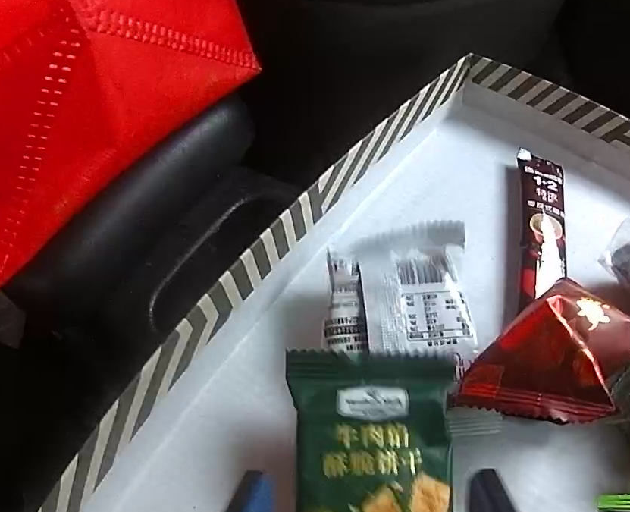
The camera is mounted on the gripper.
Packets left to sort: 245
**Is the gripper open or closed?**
It's open

**Camera distance of the dark green cracker packet at 374,497, in cm? Use a full sentence.**
Seen from the camera, the dark green cracker packet at 374,497 lies at a depth of 11.6 cm.

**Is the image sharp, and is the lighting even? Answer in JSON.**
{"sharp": false, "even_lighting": false}

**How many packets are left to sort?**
There are 245 packets left to sort.

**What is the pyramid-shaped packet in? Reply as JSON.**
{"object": "pyramid-shaped packet", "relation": "in", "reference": "white box with striped edges"}

